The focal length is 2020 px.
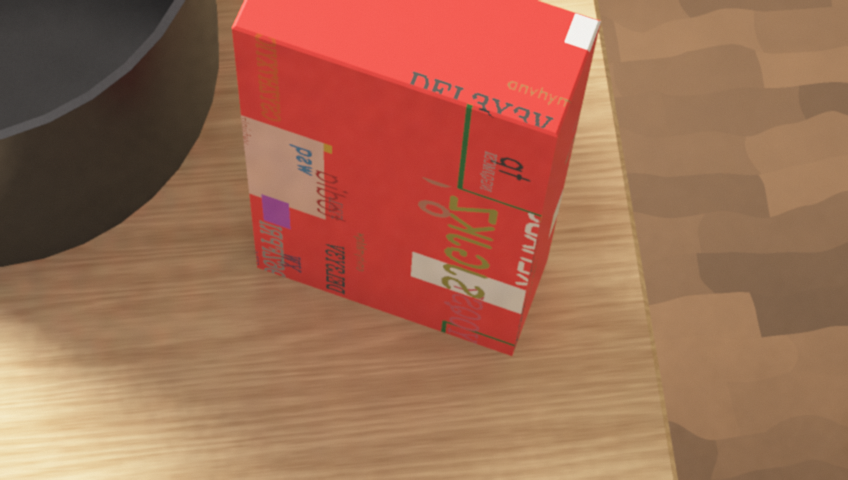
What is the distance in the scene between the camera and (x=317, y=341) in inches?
26.79

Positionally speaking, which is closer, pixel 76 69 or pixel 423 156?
pixel 423 156

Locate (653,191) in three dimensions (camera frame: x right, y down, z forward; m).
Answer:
(0.191, -0.040, 1.675)

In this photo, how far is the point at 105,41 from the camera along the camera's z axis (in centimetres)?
72.0

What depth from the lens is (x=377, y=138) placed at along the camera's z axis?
1.869 ft

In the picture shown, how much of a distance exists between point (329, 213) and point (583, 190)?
0.383 ft

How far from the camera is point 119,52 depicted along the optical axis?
2.358ft

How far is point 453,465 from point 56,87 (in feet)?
0.64

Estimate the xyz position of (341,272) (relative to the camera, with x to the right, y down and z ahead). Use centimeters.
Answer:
(-2.7, 1.1, 66.7)

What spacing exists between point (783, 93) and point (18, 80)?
3.616ft

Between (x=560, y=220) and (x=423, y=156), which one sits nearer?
(x=423, y=156)

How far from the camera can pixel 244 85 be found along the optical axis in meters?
0.57

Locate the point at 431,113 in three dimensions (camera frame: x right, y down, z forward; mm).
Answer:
(2, -34, 545)

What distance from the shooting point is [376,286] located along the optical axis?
0.67 metres

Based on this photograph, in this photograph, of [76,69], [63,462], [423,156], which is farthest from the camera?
[76,69]

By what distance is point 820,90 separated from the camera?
1719mm

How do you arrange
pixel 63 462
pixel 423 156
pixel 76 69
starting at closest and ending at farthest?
pixel 423 156 < pixel 63 462 < pixel 76 69

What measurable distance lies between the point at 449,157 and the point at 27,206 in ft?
0.52

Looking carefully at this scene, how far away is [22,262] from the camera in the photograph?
68.8 centimetres

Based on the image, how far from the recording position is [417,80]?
53.6 cm

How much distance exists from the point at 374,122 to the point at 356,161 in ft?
0.09

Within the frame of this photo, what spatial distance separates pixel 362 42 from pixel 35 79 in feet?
0.69
